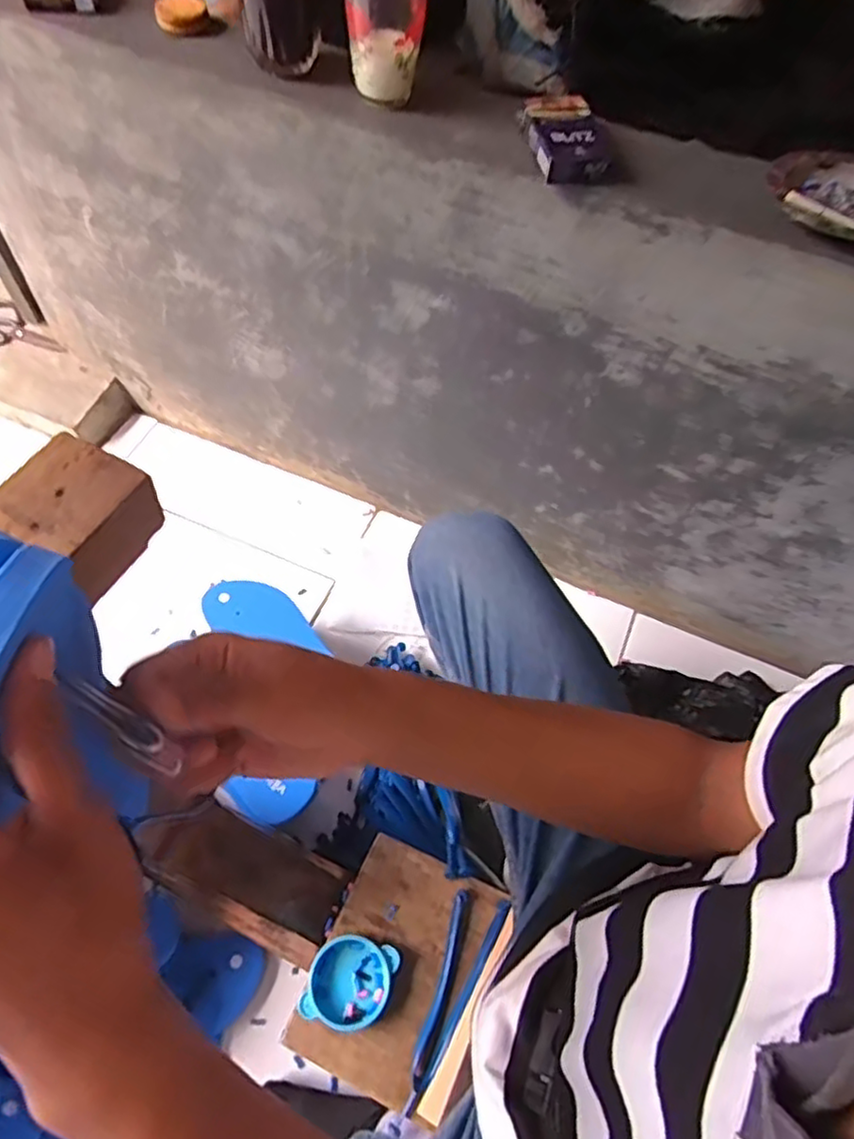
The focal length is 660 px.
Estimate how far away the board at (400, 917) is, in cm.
61.5
